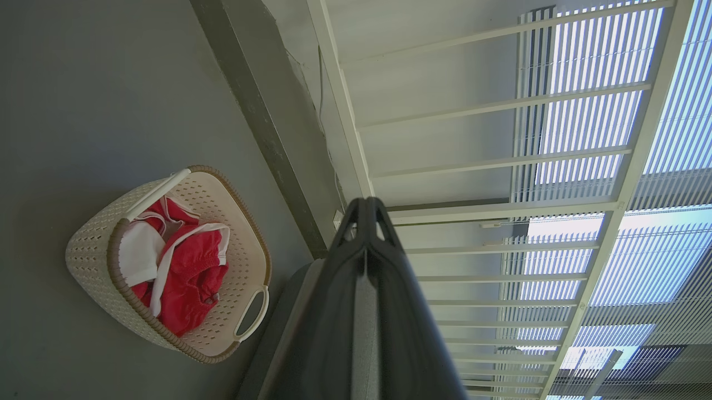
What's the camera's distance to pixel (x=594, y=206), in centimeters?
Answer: Around 85.6 cm.
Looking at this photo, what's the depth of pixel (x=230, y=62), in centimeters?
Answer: Looks like 64.8 cm.
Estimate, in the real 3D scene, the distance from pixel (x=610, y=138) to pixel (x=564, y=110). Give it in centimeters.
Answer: 17.0 cm
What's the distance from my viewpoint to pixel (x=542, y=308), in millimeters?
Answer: That's 1177 mm.
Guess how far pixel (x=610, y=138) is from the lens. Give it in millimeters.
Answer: Around 756 mm.
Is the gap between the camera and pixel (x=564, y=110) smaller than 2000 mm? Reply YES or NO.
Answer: YES
